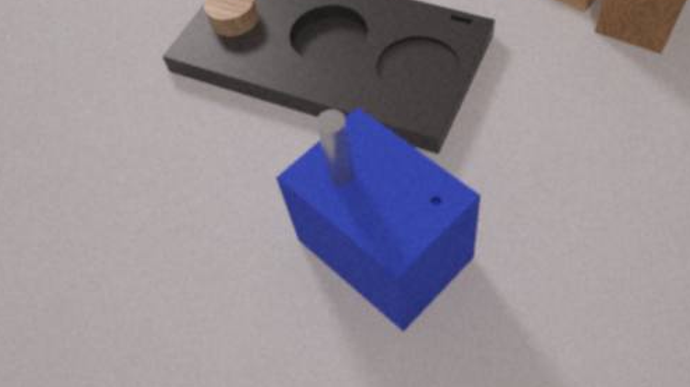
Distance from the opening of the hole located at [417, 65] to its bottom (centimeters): 0.4
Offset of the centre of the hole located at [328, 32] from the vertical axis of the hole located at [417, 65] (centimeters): 6.4
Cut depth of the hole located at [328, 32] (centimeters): 1.1
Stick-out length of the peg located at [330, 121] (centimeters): 4.0
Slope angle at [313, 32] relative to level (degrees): 1
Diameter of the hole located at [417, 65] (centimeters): 5.1
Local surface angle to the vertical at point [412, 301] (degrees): 0
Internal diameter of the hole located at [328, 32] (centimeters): 5.1
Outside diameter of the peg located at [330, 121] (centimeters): 1.2
